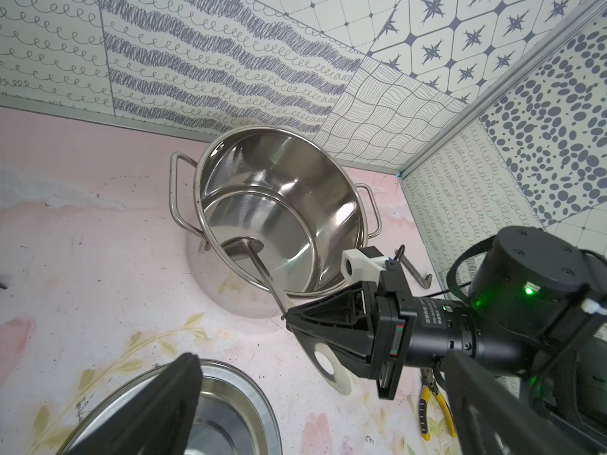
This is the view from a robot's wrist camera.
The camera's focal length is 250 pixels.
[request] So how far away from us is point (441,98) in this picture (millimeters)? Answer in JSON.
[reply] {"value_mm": 630}
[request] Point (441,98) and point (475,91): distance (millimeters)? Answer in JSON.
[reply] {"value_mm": 98}
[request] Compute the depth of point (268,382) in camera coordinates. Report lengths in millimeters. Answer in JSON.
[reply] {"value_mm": 415}
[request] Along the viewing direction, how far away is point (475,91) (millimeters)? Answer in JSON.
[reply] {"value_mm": 632}
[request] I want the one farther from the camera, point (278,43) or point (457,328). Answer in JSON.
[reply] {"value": "point (278,43)"}
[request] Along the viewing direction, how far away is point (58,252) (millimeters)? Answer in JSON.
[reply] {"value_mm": 375}
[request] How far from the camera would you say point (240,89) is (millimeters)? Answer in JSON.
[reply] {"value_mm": 508}
